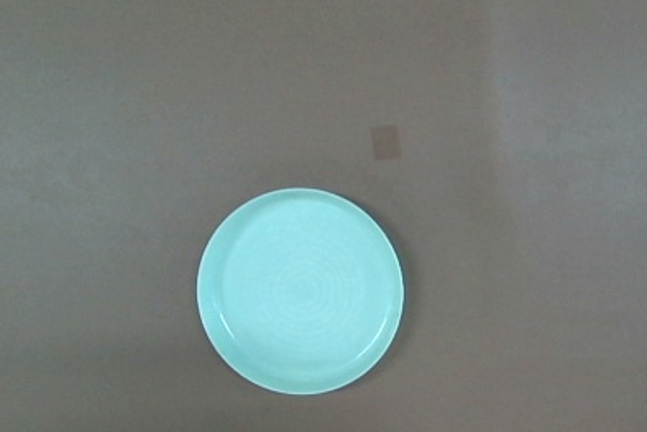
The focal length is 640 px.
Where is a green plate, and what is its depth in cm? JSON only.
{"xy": [299, 291], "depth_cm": 58.1}
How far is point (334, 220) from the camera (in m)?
0.575
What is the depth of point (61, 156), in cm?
57.6
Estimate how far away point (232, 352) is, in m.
0.581
